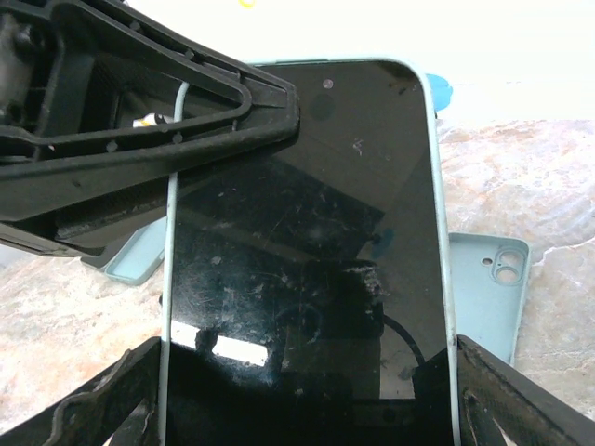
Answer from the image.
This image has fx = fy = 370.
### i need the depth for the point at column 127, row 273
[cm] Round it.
46

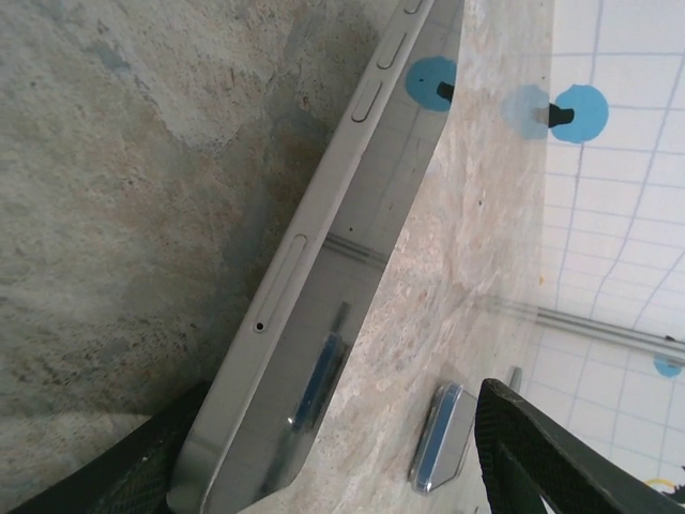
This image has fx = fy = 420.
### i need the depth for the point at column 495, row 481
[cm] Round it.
8

